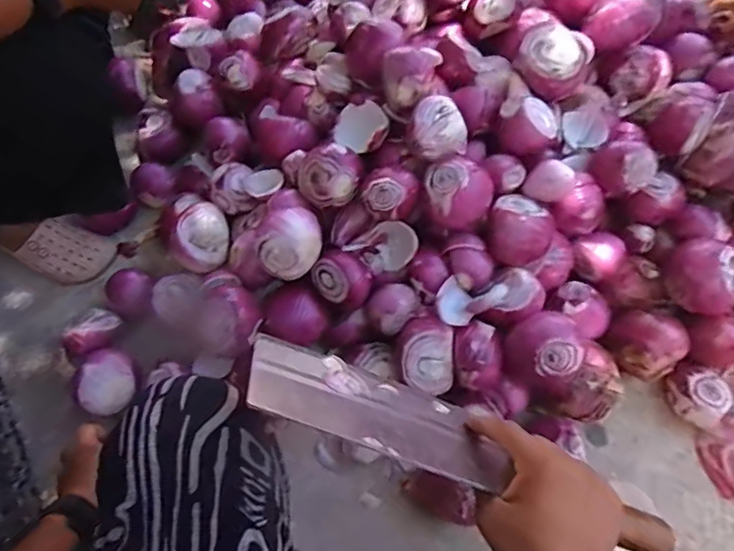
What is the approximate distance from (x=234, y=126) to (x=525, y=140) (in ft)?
1.422

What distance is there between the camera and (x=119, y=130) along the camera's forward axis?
86.1 centimetres

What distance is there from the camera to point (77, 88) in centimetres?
79.4

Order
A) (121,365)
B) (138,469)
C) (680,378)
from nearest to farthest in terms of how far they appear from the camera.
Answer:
(138,469) < (121,365) < (680,378)

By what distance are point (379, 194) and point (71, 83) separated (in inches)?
19.96

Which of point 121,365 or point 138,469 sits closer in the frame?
point 138,469

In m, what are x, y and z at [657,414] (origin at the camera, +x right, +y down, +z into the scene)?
(0.415, 0.199, 0.776)

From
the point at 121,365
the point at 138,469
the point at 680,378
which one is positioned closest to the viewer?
the point at 138,469

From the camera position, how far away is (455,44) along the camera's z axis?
28.19 inches

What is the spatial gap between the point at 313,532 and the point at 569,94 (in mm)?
716

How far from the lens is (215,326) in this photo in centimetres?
66.3

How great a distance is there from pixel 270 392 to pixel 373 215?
1.369 ft

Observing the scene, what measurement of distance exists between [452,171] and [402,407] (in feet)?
1.246

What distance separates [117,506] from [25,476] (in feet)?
1.562

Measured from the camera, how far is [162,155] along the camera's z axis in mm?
934

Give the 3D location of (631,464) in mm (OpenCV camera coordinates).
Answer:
(361, 258, 739)

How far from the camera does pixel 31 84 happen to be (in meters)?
0.691

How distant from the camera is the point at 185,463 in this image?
315mm

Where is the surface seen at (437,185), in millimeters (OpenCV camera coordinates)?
(90, -116, 676)

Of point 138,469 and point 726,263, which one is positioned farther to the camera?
point 726,263

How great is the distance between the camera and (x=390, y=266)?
2.389ft

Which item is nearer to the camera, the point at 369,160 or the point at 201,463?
the point at 201,463

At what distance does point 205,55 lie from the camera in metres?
0.885
